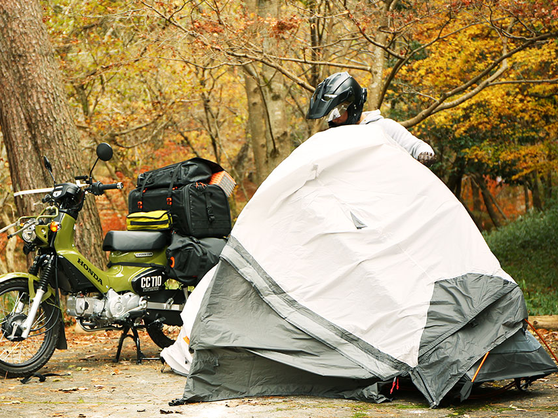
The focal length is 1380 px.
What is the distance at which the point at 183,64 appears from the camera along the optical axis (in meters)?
28.2

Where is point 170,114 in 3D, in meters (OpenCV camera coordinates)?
(-2.41, -2.11, 30.82)

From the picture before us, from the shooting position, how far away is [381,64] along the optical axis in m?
17.5

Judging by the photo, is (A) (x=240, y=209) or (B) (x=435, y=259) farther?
(A) (x=240, y=209)

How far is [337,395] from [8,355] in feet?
10.9

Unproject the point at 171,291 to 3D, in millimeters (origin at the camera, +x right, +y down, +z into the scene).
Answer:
(-924, 707, 11872)

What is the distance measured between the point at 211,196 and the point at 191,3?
279 inches

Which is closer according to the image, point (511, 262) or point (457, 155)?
point (511, 262)

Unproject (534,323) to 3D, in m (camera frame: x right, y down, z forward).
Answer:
(3.00, 1.34, 16.24)

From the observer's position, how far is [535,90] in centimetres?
2697

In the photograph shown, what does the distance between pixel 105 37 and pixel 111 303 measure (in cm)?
1645

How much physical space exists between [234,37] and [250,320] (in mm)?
8274

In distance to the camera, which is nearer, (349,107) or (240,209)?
(349,107)

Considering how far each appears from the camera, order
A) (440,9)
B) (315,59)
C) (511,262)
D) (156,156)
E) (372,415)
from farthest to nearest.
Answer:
(156,156) > (511,262) > (315,59) > (440,9) > (372,415)

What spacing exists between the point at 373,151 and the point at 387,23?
25.4 ft

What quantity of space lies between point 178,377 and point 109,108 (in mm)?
21378

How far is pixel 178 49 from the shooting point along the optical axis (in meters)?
20.1

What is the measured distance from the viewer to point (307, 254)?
8.87 meters

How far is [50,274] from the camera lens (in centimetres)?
1058

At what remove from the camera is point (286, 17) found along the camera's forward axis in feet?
57.6

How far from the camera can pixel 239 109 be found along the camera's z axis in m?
41.5

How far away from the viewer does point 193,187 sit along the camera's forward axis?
1150cm

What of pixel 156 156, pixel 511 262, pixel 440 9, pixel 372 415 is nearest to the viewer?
pixel 372 415
